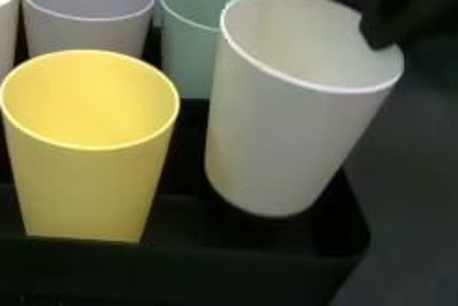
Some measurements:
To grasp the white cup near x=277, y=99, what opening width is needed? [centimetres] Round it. 7 cm
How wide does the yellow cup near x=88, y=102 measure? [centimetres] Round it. 7 cm
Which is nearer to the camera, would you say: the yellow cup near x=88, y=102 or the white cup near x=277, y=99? The white cup
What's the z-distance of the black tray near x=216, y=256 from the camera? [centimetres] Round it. 26 cm
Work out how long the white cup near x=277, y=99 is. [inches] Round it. 4 in
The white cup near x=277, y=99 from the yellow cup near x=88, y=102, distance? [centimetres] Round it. 11 cm
